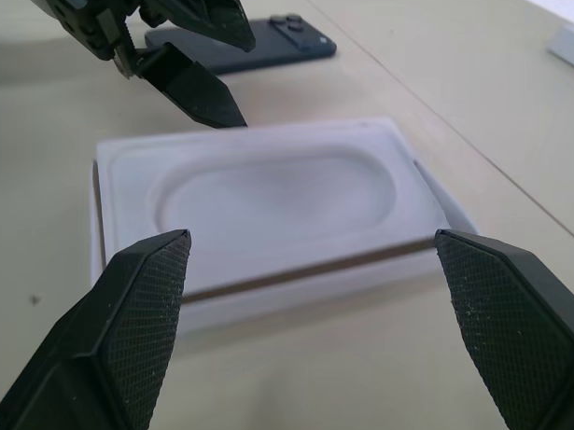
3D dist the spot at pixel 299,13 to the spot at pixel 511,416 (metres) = 0.443
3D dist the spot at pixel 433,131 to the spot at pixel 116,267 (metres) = 0.276
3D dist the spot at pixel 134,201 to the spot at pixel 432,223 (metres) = 0.141
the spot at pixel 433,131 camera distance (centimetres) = 29.1
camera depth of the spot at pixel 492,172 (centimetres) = 26.4
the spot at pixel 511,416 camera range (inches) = 2.7
